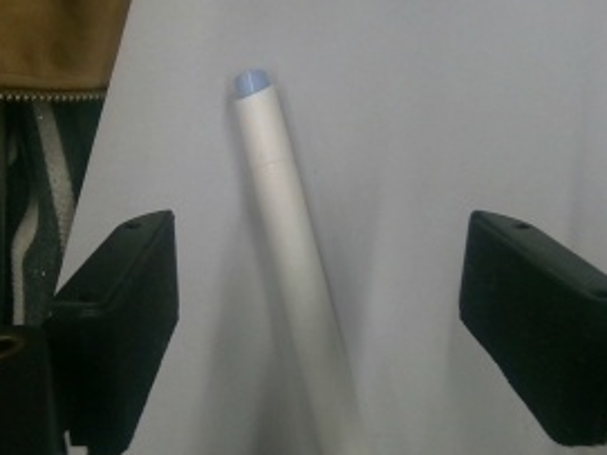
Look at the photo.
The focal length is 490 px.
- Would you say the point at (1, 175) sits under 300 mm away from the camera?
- yep
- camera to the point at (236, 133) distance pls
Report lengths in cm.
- about 14.5 cm
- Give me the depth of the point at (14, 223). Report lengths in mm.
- about 175 mm
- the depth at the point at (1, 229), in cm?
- about 17.1 cm
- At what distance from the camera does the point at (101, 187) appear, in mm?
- about 140 mm
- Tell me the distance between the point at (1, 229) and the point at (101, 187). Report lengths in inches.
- about 2.4 in
